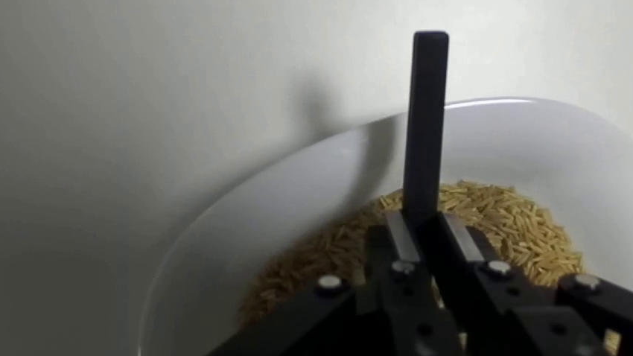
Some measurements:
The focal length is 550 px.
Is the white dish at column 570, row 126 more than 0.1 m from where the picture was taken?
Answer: Yep
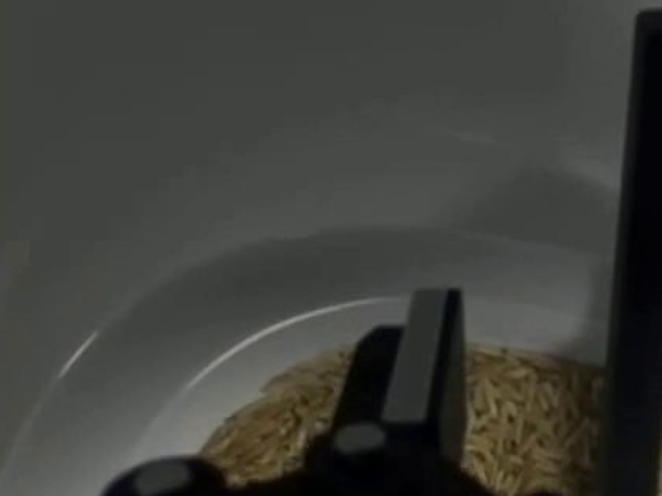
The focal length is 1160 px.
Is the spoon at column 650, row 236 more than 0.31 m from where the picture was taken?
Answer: Nope
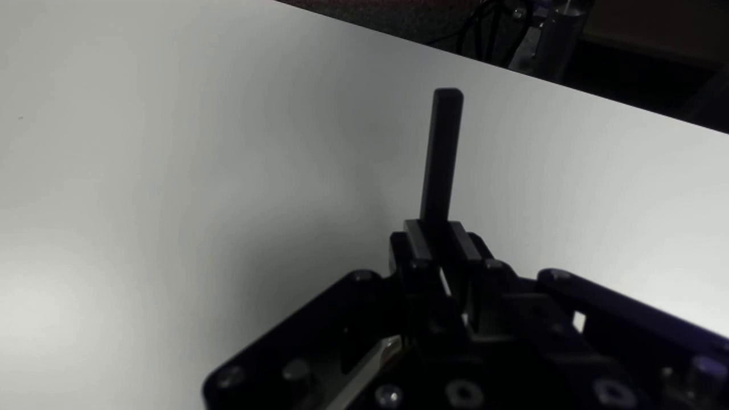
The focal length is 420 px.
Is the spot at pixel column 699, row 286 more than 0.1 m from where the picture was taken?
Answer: Yep
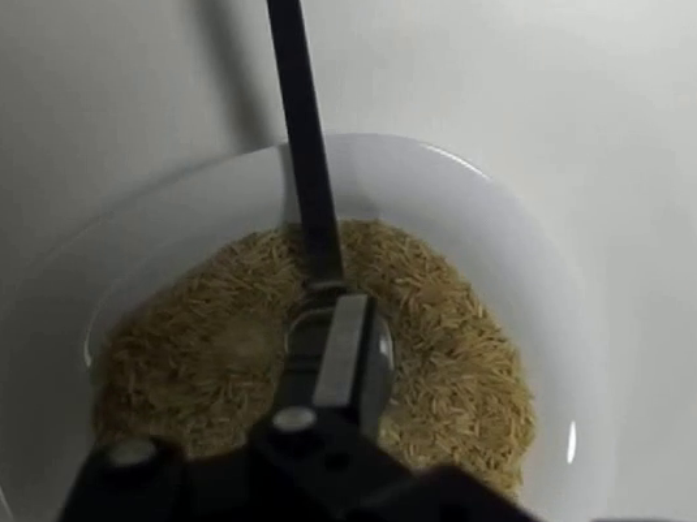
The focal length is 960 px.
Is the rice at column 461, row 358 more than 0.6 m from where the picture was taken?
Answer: Nope
